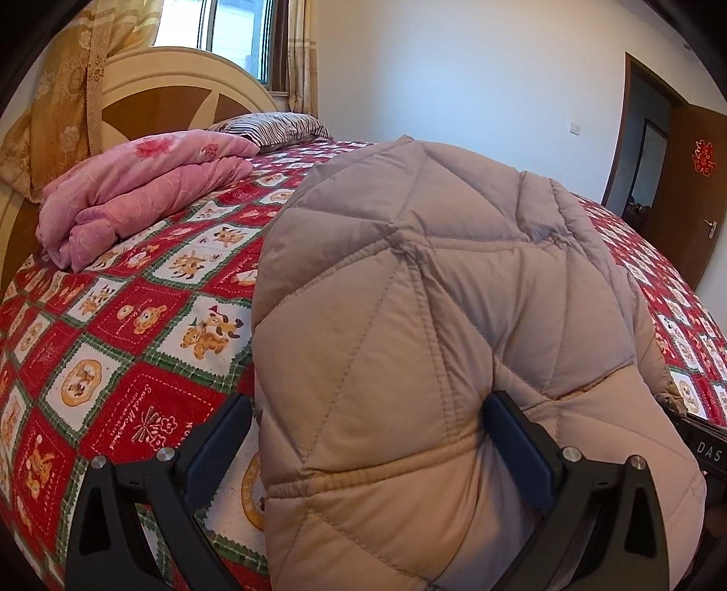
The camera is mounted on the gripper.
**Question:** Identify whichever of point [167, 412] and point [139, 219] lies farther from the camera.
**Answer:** Point [139, 219]

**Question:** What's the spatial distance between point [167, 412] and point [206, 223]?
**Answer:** Approximately 324 millimeters

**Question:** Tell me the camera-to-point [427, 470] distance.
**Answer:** Approximately 85 millimeters

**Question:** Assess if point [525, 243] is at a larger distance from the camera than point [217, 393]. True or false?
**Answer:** False

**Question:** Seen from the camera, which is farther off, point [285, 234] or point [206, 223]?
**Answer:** Point [206, 223]

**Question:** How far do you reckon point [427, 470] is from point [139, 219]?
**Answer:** Approximately 512 millimeters

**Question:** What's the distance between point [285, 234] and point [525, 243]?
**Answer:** Approximately 124 millimeters

